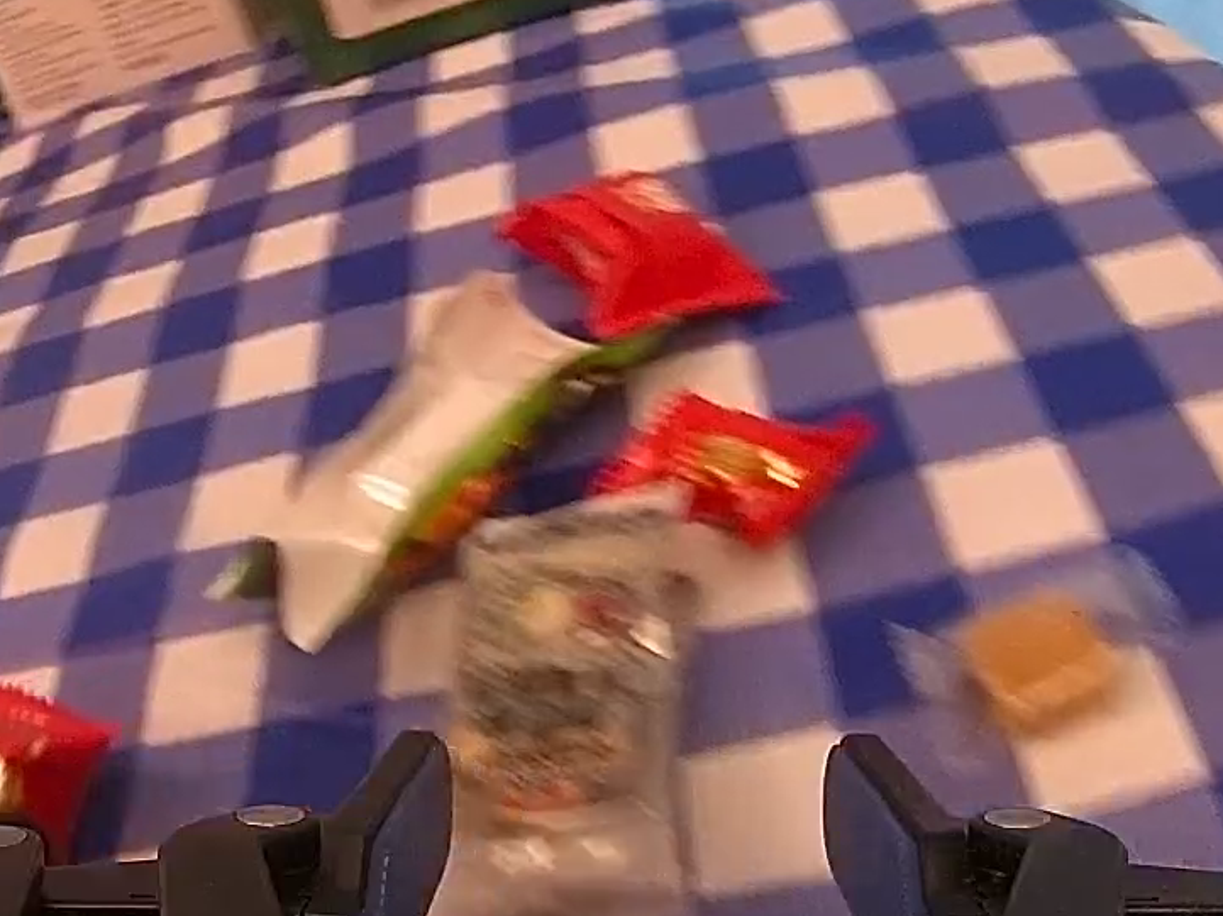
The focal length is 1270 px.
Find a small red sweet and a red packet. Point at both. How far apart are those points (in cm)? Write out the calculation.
Small red sweet: at (641, 254), depth: about 29.7 cm
Red packet: at (754, 474), depth: about 23.9 cm
Gap across the image: about 5.5 cm
Depth gap = 29.7 - 23.9 = 5.8 cm
Distance = sqrt(gap across the image^2 + depth gap^2) = sqrt(5.5^2 + 5.8^2) = 8.0 cm
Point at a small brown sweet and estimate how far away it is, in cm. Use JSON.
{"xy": [1037, 659], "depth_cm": 20.1}
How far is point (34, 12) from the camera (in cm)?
51.4
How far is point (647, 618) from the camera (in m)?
0.21
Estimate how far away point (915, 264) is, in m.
0.30
